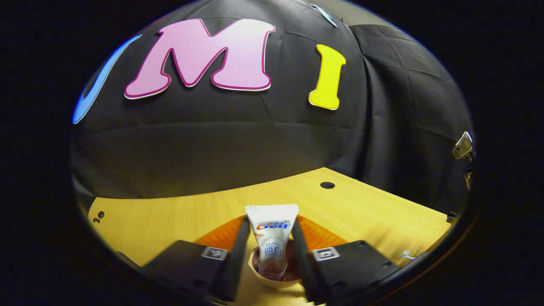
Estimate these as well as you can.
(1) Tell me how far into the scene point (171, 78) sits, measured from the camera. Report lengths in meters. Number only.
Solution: 0.186
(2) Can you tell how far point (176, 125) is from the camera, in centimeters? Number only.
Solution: 24.6
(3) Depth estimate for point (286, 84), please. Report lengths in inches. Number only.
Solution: 12.6
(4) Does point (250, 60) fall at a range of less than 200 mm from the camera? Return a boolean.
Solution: false
